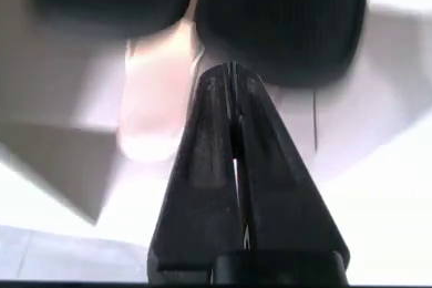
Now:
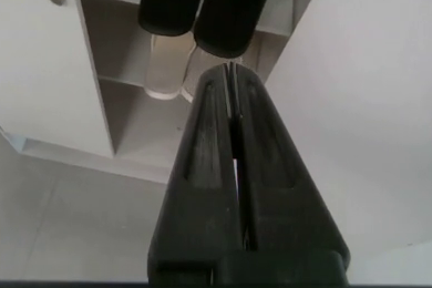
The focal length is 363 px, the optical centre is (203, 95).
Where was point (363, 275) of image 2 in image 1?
out of view
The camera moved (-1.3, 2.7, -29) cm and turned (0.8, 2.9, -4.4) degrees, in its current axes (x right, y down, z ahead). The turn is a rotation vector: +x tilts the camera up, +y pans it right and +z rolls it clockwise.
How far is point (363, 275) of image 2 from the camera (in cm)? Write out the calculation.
Same point in image 1: out of view, so can't triangulate
Depth: about 84.5 cm
